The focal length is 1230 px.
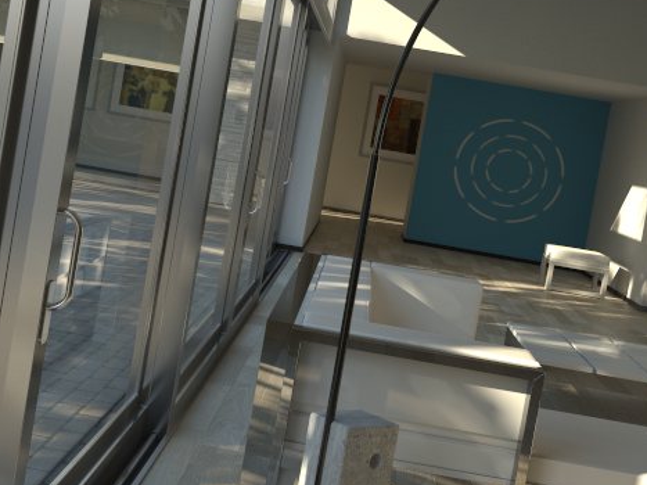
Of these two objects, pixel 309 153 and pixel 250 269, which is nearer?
pixel 250 269

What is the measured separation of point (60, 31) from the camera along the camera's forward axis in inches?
106

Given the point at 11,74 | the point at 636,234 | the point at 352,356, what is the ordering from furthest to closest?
1. the point at 636,234
2. the point at 352,356
3. the point at 11,74

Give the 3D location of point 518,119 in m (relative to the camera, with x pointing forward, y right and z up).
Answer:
(15.52, 2.48, 1.56)

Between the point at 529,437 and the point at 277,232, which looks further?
the point at 277,232

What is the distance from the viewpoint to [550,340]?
22.5ft

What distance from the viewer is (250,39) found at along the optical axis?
18.1ft

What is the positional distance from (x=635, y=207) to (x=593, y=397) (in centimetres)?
650

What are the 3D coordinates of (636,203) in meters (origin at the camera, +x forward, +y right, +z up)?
(13.16, 3.36, 0.43)

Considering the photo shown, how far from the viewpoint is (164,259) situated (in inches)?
182

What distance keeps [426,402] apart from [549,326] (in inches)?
246

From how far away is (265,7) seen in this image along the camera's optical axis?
234 inches

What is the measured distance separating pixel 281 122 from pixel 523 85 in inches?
290

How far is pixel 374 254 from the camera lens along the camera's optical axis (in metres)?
13.4

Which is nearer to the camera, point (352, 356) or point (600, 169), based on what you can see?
point (352, 356)

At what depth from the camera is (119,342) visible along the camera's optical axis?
4.08 metres

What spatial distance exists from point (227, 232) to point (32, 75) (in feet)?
11.0

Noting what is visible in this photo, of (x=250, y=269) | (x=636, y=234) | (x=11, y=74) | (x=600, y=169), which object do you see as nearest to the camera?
(x=11, y=74)

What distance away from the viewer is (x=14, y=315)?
2751 mm

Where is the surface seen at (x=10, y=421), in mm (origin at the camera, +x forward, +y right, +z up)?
(2772, -699, -400)

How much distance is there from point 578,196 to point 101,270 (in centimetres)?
1264

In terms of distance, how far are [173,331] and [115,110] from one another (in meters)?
1.47

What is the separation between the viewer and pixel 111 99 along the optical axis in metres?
3.28
